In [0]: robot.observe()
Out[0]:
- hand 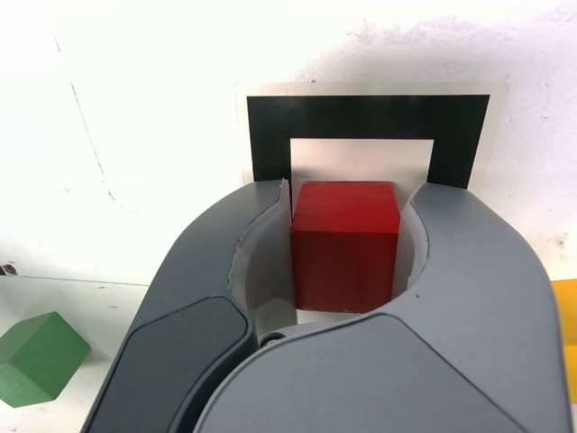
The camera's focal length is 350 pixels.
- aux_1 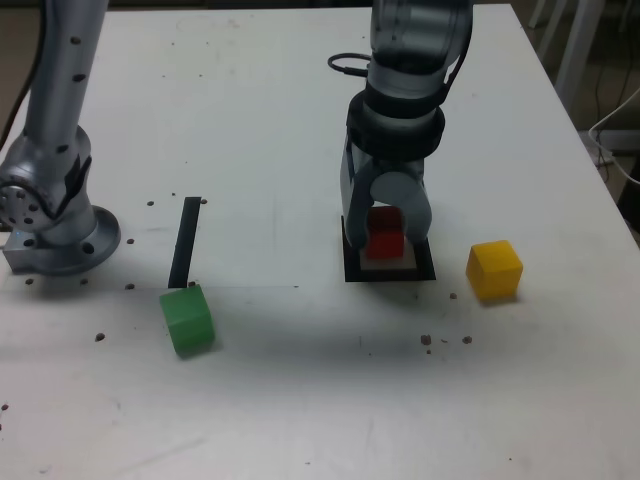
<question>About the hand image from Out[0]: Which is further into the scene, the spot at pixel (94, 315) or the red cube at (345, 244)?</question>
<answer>The spot at pixel (94, 315)</answer>
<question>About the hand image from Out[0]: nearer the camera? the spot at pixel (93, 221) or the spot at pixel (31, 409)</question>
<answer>The spot at pixel (93, 221)</answer>
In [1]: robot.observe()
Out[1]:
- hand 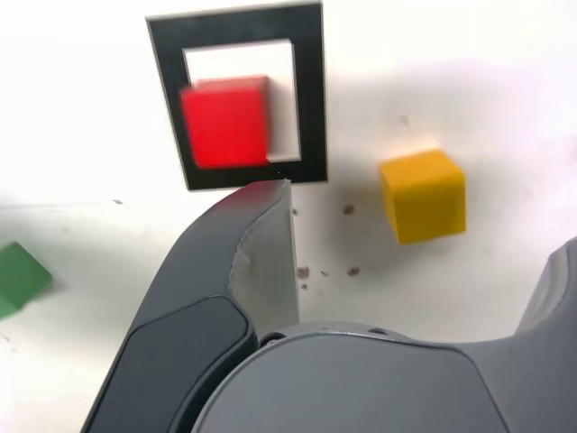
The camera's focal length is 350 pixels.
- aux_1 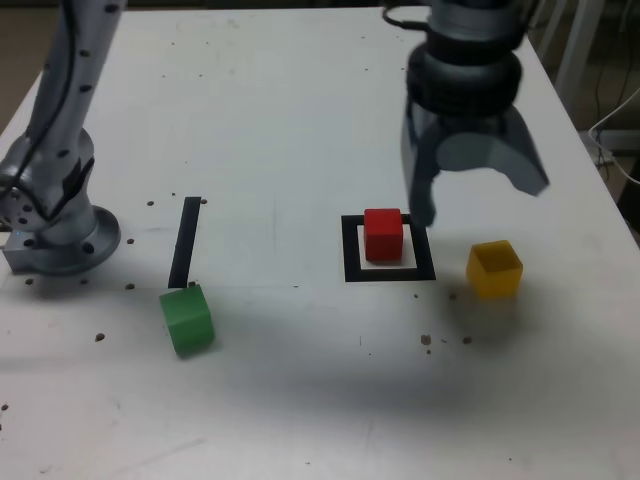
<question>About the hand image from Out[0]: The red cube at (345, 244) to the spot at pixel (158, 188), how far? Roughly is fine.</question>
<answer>10 centimetres</answer>
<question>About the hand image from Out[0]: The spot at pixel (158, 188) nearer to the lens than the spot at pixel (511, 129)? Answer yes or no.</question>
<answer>No</answer>
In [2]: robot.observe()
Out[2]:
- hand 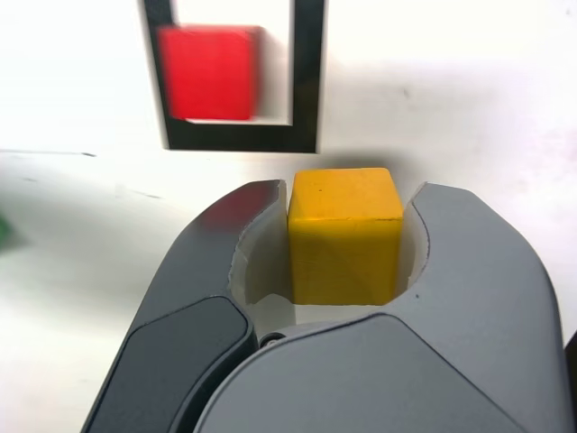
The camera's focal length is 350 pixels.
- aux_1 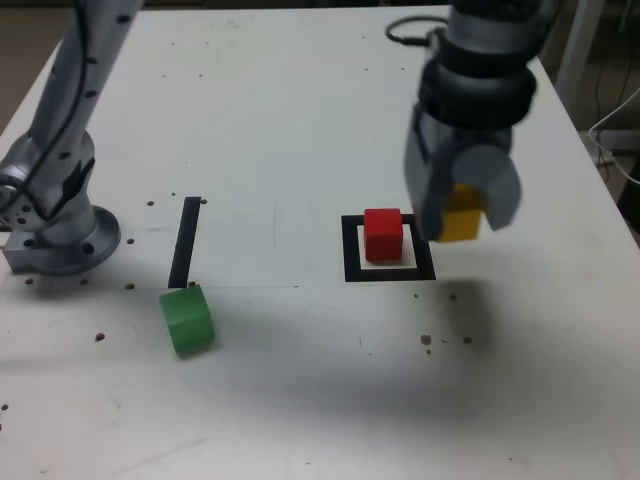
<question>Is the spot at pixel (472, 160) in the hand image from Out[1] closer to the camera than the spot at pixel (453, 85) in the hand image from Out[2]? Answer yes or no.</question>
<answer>No</answer>
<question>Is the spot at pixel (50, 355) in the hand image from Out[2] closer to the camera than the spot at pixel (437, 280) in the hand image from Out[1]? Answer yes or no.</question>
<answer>No</answer>
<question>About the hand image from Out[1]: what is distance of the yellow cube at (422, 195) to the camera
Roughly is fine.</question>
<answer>20 centimetres</answer>
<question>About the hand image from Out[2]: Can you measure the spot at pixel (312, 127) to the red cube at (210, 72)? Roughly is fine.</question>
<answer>7 centimetres</answer>
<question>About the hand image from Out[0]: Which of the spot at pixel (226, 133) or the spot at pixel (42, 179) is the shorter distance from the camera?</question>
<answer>The spot at pixel (226, 133)</answer>
